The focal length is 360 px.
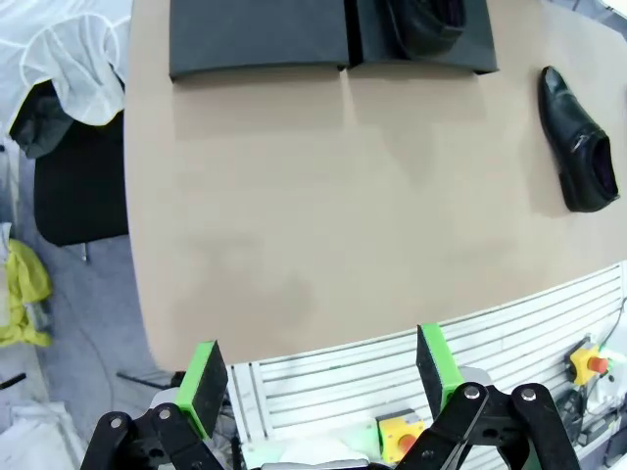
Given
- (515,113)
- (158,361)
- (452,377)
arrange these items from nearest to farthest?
(452,377) < (158,361) < (515,113)

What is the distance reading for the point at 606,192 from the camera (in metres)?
0.434

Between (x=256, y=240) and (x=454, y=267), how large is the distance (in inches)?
10.71

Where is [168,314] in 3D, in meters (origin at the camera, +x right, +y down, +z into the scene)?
(-0.185, 0.091, 0.409)

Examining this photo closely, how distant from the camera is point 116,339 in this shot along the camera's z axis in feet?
3.967

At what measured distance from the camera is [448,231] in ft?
1.551

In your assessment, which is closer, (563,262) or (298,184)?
(298,184)

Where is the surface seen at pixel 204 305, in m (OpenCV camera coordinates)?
(-0.140, 0.078, 0.416)

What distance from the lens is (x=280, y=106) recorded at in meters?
0.437

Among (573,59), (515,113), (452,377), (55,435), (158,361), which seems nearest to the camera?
(452,377)

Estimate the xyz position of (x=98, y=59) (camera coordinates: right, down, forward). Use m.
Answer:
(-0.530, -0.439, 0.661)

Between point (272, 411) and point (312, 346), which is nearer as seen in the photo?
point (312, 346)

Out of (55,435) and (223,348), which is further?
(55,435)

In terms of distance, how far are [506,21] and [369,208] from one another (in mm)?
471

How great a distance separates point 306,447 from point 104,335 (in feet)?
3.484

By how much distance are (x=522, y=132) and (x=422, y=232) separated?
26.2cm

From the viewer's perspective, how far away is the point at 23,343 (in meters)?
1.128

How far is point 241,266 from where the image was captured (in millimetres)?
425

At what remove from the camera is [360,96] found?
0.456 m

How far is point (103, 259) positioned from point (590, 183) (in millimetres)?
1494

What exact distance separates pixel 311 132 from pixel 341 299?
0.216 m

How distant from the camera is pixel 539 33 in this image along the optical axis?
0.524m

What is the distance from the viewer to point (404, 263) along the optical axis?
0.460 m
